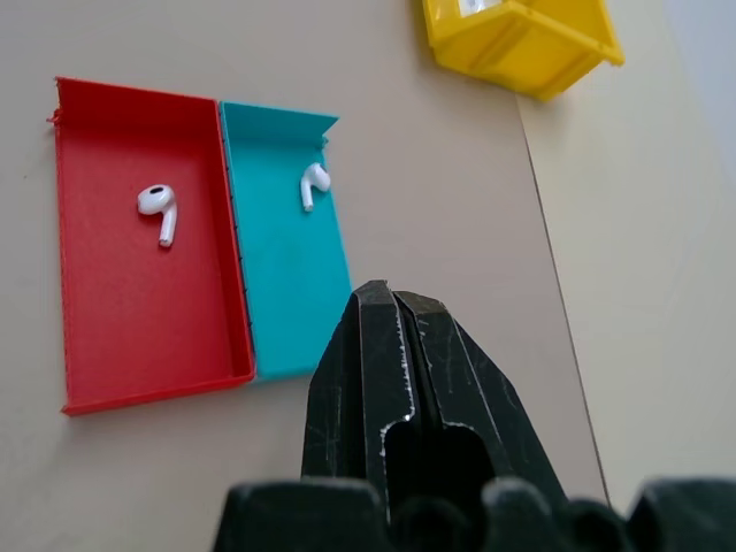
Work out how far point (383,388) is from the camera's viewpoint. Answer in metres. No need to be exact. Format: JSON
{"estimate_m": 0.06}

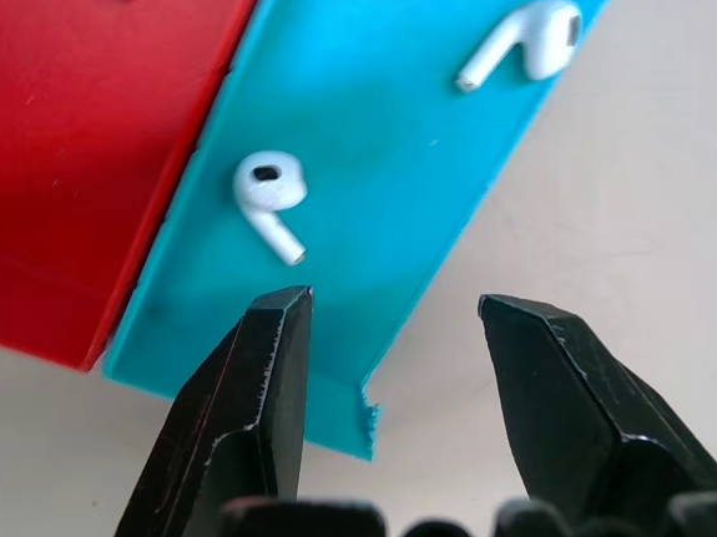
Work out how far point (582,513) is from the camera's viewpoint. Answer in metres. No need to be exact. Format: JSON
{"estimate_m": 0.07}

